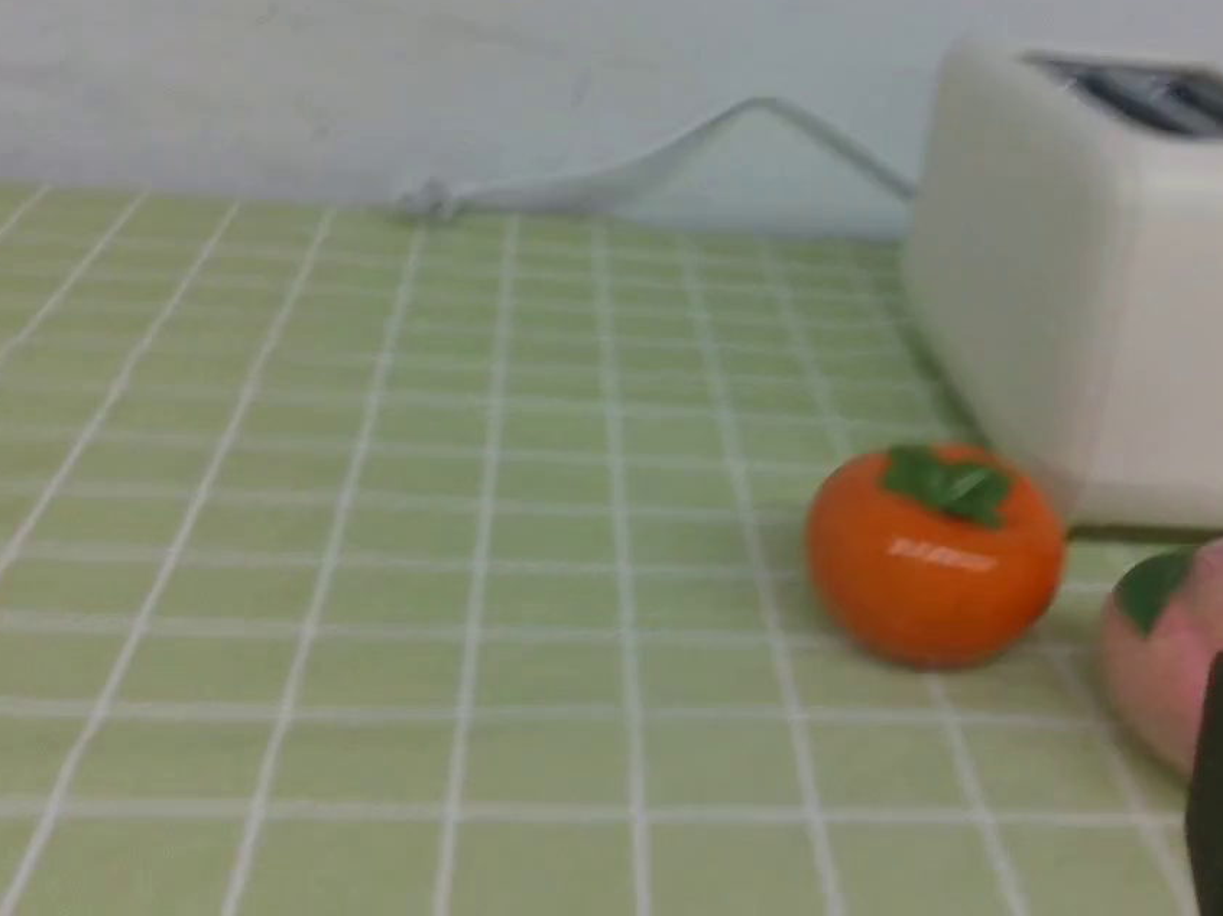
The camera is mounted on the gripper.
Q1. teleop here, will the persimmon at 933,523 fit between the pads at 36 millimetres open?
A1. No

